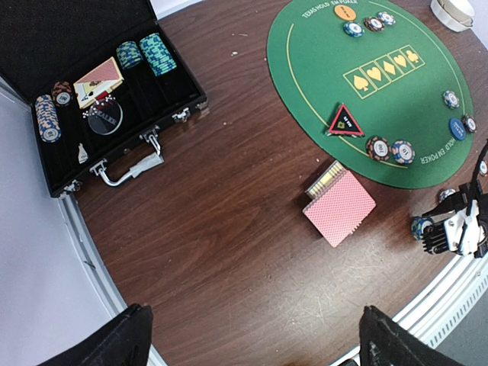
**The black-red triangle marker is on the left or the right of the end effector?**
The black-red triangle marker? right.

**Euclidean distance, fingertips → the chip @ (402, 150)?**
approx 398 mm

**What's the remaining forward stroke to the black-red triangle marker?**
About 327 mm.

